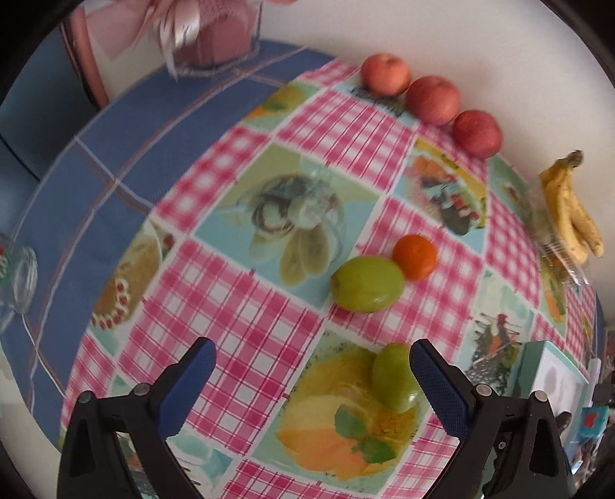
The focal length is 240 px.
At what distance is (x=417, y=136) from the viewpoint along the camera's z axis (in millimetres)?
230

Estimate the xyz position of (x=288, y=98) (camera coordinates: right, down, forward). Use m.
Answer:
(-0.027, -0.200, 0.220)

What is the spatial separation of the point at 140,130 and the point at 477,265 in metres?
0.40

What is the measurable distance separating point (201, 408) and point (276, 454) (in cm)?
6.3

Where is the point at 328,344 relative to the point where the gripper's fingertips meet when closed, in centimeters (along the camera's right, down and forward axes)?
(1.2, 1.7, 2.8)

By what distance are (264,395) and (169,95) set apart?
1.210ft

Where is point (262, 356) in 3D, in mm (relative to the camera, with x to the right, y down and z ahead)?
(-33, 59, 150)

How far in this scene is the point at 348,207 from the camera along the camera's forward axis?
18.9cm

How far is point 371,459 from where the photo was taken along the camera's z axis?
0.446 ft

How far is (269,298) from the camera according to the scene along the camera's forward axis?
16.1 cm

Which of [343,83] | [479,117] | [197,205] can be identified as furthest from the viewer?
[343,83]

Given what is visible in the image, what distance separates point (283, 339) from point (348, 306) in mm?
49

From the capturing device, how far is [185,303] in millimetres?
151

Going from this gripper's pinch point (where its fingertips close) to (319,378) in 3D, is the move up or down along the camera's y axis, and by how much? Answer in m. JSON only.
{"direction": "down", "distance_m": 0.040}

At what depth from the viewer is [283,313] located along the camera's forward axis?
0.16 m

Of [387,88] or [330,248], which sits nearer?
[330,248]

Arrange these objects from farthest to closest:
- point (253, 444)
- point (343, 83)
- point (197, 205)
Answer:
point (343, 83) → point (197, 205) → point (253, 444)

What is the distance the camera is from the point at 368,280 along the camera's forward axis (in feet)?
0.46

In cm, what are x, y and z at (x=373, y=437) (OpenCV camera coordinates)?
(4.7, 12.7, 14.2)

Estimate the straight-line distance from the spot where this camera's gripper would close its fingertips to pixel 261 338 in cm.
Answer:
4.2

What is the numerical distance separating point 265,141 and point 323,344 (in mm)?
187

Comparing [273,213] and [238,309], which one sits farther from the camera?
[273,213]

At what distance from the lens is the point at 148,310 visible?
145 millimetres

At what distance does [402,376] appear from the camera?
0.420 ft

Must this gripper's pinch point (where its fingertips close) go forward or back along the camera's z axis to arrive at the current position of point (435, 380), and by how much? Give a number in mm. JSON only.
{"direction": "back", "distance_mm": 51}

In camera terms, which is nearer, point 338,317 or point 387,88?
point 338,317

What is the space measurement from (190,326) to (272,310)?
0.200ft
